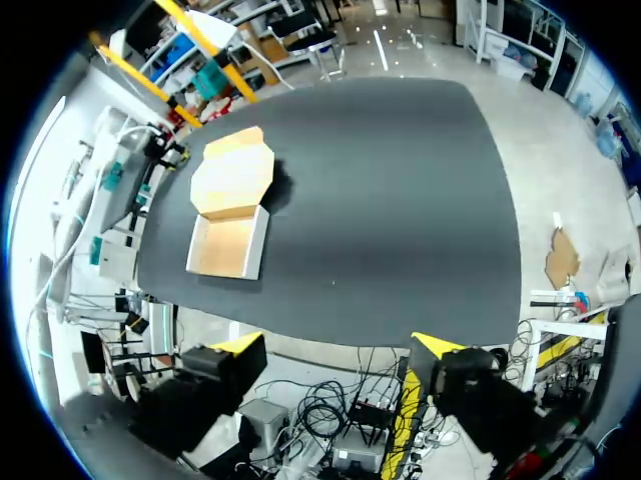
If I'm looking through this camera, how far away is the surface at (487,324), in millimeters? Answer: 272
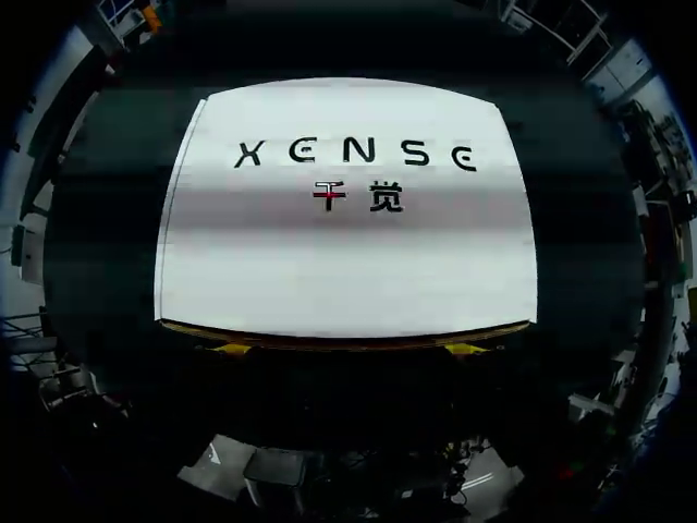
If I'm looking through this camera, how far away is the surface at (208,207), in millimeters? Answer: 87
